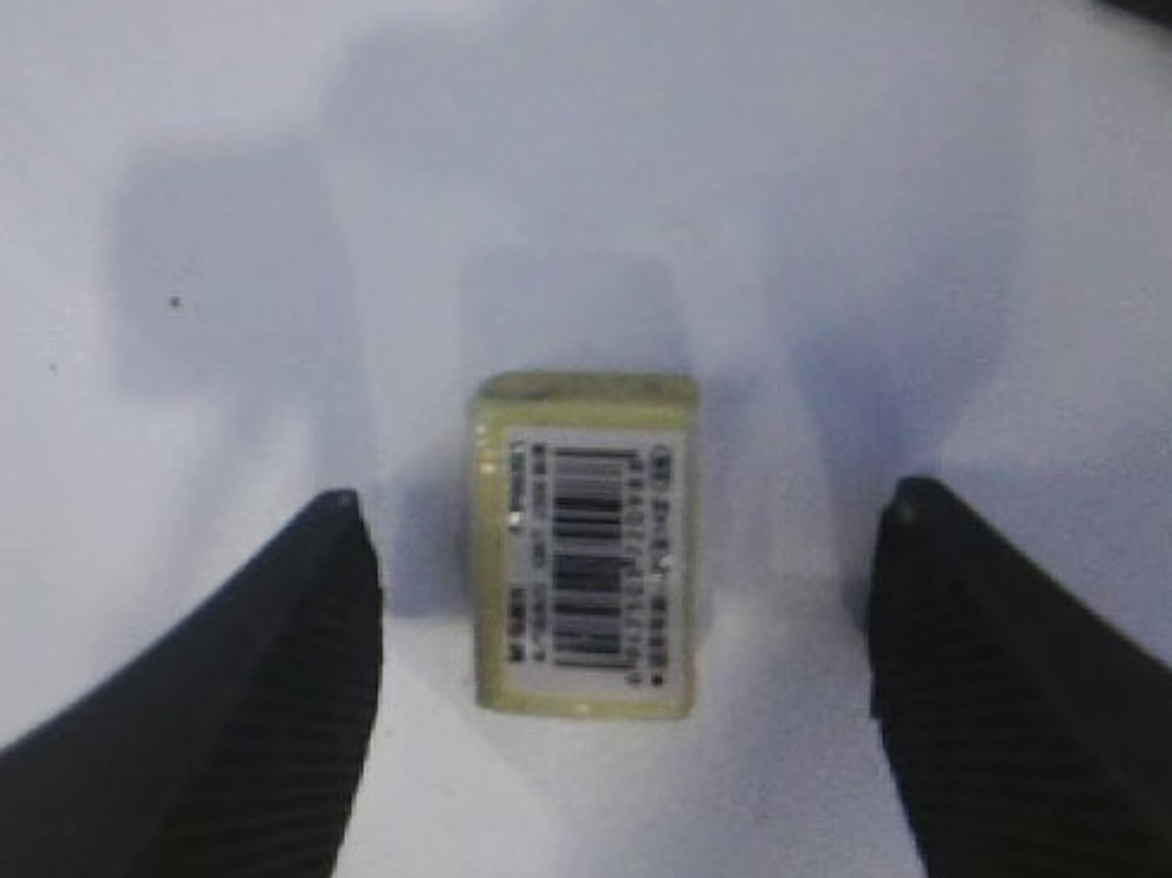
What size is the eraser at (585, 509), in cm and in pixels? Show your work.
Physical size ~ 3.4 cm
Endpoints: (582, 715), (588, 371)
Apparent size = sqrt((588 - 582)**2 + (715 - 371)**2) = 344 px
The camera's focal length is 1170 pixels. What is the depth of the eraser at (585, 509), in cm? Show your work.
Distance = focal length * physical size / apparent size = 1170 * 3.4 / 344 = 11.6 cm
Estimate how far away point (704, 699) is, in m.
0.127
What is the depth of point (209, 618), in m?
0.091
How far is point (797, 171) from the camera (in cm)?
11.6
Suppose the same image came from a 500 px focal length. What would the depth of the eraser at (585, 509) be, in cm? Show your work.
Distance = focal length * physical size / apparent size = 500 * 3.4 / 344 = 4.9 cm
